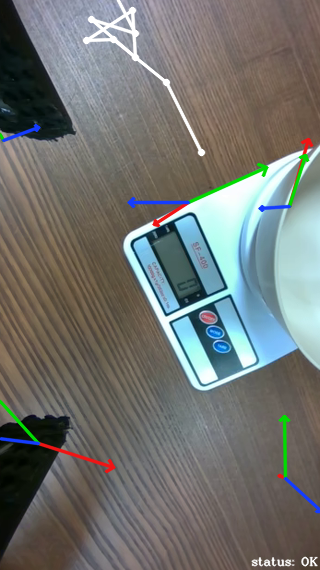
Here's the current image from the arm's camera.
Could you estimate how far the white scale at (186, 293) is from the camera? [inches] Seen from the camera, the white scale at (186, 293) lies at a depth of 9.6in.
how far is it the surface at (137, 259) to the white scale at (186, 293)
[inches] The actual distance between the surface at (137, 259) and the white scale at (186, 293) is close to 1.9in.
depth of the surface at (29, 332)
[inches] The photo places the surface at (29, 332) at a depth of 10.0in.
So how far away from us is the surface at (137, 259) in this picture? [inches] The distance between the camera and the surface at (137, 259) comes out to 9.3in.
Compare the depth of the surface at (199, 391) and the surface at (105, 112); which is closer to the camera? Comparing how far the surface at (199, 391) and the surface at (105, 112) are from the camera, the nearer is the surface at (105, 112).
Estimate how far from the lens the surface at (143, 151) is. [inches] Measured from the camera, the surface at (143, 151) is 9.4in away.
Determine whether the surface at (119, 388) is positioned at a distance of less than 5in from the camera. no
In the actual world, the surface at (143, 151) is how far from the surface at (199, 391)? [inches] The surface at (199, 391) lies at a distance from the surface at (143, 151) of about 8.6in.
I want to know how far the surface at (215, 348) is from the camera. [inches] Measured from the camera, the surface at (215, 348) is 10.0in away.
